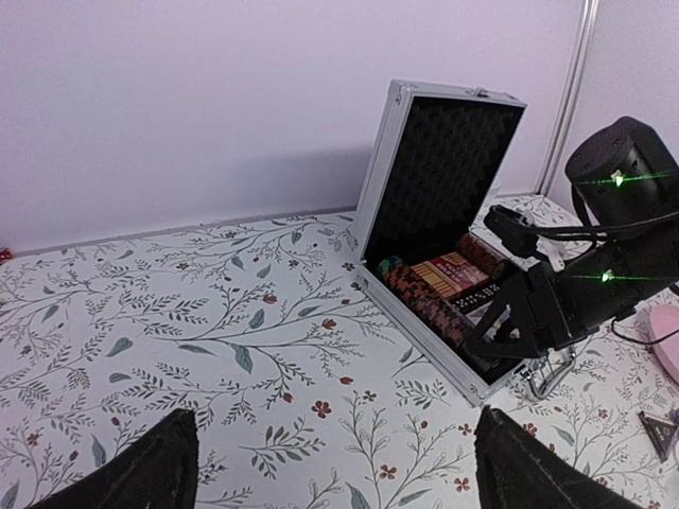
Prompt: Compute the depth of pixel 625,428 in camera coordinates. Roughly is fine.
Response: 11 in

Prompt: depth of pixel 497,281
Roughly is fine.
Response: 17 in

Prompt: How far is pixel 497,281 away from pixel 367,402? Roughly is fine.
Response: 10 in

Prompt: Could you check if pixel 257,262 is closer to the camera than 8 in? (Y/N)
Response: N

